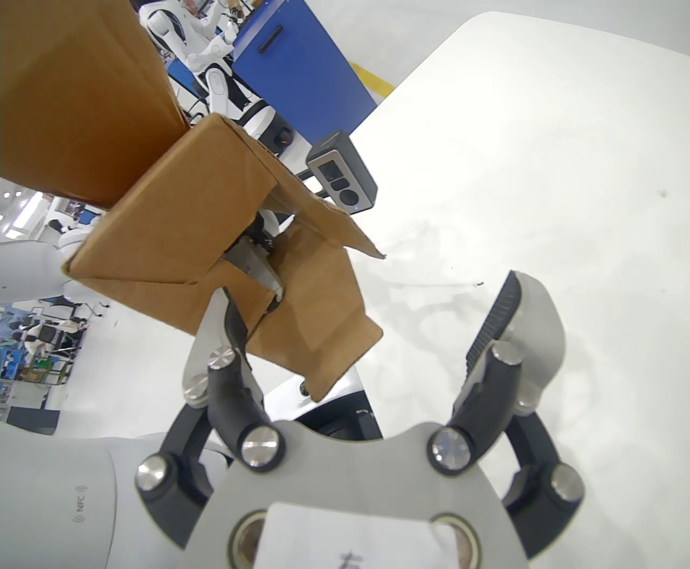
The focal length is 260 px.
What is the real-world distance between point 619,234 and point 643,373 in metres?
0.141

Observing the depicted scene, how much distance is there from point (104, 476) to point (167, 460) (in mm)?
386

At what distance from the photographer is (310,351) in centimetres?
12.8

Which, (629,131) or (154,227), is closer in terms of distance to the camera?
(154,227)

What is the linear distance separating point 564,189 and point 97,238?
0.422 metres

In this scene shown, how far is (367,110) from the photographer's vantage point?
58.71 inches

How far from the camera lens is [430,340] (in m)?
0.336

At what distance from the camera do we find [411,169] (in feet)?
1.508

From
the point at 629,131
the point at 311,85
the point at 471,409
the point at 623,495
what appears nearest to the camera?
the point at 471,409

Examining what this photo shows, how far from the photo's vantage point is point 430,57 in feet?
1.791

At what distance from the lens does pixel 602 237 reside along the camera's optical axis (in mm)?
274

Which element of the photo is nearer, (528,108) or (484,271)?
(484,271)

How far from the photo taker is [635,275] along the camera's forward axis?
24.7cm

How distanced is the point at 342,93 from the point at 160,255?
1590 mm

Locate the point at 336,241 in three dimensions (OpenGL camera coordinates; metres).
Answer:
(-0.011, 0.018, -0.142)

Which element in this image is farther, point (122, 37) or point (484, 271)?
point (484, 271)

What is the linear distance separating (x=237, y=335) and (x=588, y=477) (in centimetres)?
31.7

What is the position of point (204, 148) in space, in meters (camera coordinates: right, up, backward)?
(-0.058, 0.047, -0.093)

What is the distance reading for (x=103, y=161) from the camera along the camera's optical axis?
101 millimetres

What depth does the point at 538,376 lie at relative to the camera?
76 millimetres

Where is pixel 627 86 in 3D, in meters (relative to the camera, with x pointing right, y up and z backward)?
(0.347, 0.245, -0.308)

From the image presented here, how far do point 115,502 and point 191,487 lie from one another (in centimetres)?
38.2

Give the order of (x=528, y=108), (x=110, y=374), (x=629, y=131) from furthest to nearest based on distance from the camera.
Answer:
(x=110, y=374) > (x=528, y=108) > (x=629, y=131)
